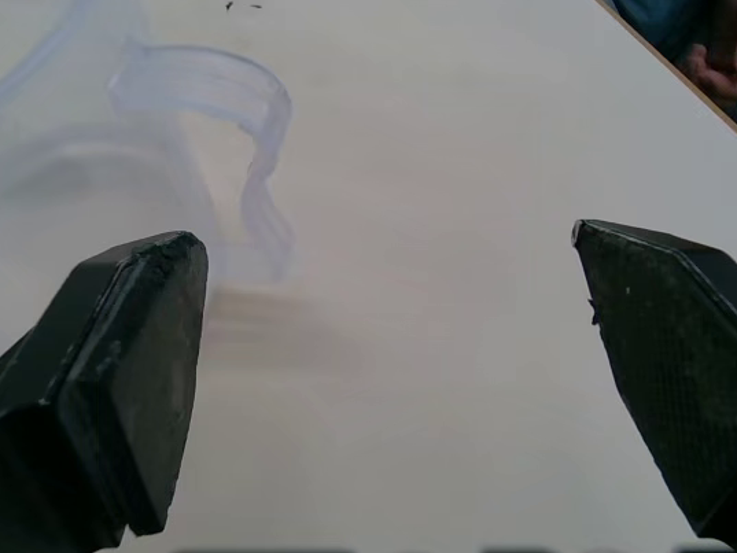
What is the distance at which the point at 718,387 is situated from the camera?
6.4cm

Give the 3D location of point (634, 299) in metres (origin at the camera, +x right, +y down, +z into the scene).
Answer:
(0.039, 0.003, 0.082)

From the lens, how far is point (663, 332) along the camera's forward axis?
0.244ft

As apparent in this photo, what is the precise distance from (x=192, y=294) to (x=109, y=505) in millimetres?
36

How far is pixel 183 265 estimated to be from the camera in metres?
0.082

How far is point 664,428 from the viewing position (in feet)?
0.244

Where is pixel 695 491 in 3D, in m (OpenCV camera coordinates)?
(0.041, 0.027, 0.069)

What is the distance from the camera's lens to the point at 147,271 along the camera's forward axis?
71 millimetres

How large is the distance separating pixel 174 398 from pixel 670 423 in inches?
2.66

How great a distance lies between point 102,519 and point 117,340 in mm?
21

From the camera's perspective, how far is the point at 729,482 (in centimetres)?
6.4

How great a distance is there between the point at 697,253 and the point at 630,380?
0.022m

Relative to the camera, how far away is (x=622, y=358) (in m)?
0.085

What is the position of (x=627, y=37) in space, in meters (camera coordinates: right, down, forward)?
(0.144, -0.133, 0.303)

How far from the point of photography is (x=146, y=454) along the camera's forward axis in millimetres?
64

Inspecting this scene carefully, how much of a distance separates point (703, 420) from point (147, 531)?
71 mm

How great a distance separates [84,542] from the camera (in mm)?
62
